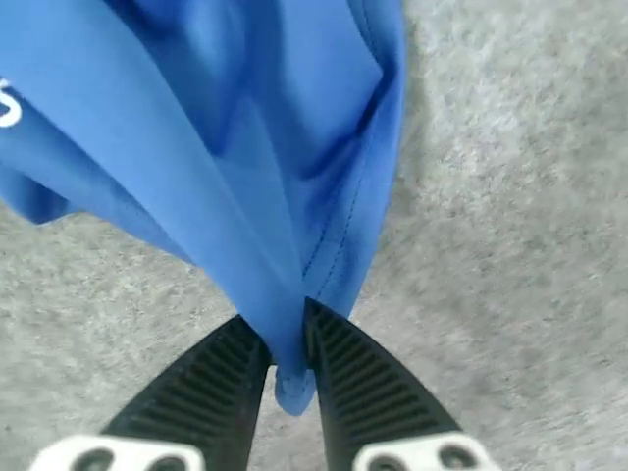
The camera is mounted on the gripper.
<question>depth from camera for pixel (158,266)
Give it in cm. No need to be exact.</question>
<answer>18 centimeters</answer>
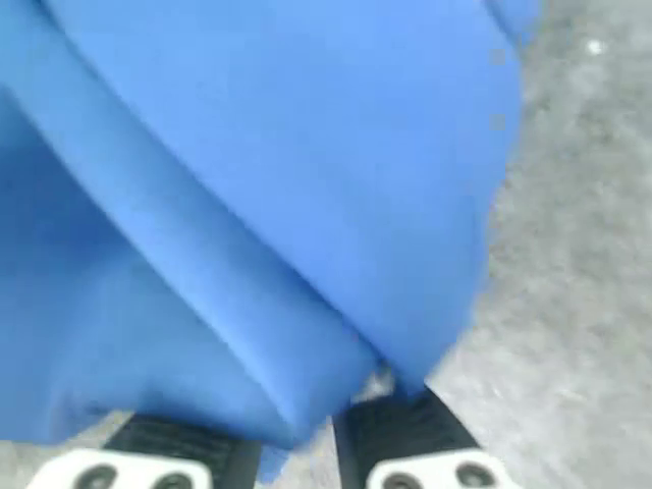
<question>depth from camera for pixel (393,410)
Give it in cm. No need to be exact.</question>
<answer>9 centimeters</answer>
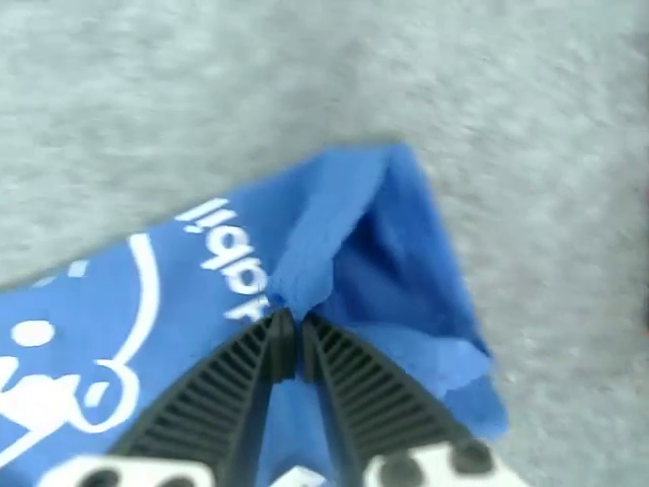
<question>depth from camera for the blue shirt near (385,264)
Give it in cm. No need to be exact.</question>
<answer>18 centimeters</answer>
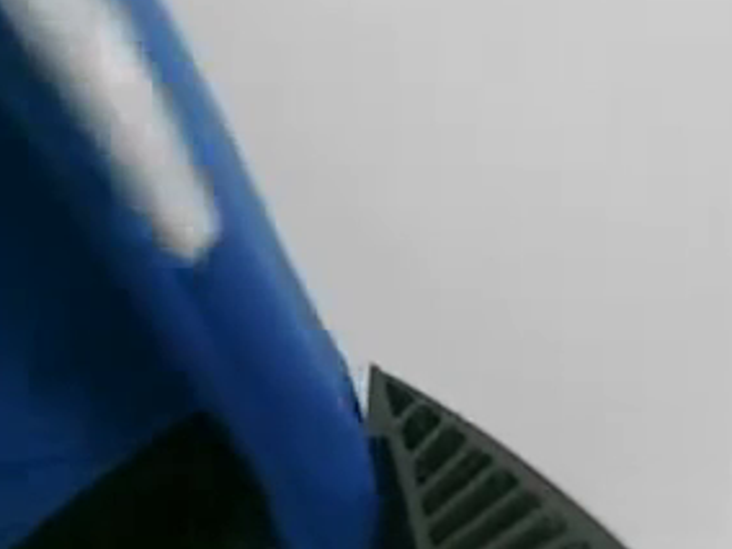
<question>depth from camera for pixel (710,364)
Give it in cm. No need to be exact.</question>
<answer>61 centimeters</answer>
